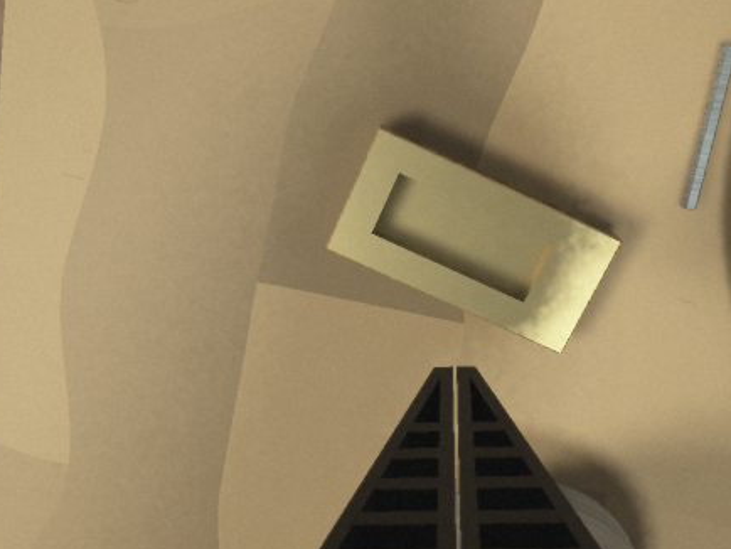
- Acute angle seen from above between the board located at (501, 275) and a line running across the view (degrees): 24 deg
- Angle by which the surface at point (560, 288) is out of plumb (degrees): 90 deg
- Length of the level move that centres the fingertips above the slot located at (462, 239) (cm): 1.7 cm
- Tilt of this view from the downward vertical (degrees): 16 deg
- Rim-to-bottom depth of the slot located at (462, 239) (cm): 0.6 cm
